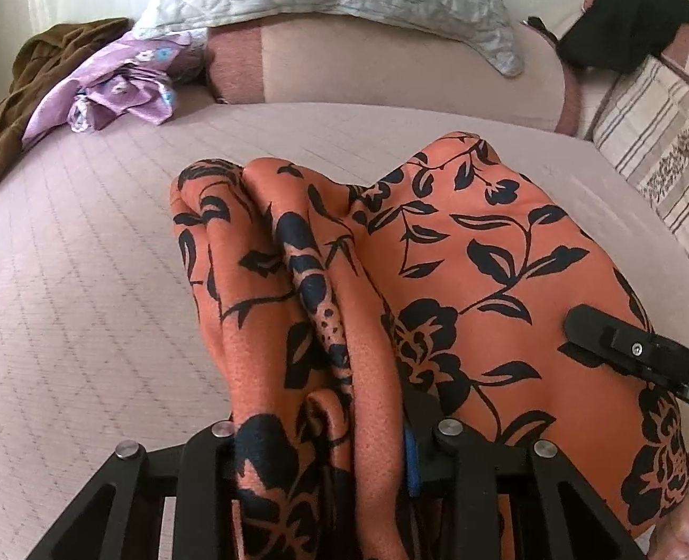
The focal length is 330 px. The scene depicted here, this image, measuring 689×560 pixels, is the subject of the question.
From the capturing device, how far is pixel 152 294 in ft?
0.713

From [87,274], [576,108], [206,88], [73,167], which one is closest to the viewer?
[87,274]

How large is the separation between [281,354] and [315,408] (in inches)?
0.69

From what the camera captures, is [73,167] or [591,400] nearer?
[591,400]

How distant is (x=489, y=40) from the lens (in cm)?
40.6

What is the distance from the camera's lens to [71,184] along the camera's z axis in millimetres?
289

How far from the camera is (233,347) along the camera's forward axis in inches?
3.05

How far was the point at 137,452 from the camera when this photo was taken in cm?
6.2

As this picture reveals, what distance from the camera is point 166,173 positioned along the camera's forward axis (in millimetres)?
310

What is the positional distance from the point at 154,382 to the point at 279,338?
15.1 cm

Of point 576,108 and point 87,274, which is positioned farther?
point 576,108

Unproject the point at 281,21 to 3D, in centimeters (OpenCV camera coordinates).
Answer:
(-9.4, -40.7, 38.4)

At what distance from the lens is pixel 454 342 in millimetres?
131

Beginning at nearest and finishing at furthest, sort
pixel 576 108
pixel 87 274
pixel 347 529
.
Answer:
pixel 347 529
pixel 87 274
pixel 576 108

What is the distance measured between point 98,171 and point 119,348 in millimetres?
267

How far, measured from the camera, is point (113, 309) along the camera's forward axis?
0.203 m

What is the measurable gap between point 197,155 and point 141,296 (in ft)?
0.669

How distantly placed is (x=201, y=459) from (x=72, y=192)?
39.7 centimetres

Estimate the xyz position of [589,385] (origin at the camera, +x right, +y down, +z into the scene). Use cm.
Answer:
(10.2, 4.3, 10.1)

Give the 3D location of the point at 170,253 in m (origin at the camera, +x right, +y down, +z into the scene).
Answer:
(-0.146, -0.023, 0.244)

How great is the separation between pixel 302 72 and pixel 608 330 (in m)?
0.532

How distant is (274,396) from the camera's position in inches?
2.91

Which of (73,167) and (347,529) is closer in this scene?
(347,529)
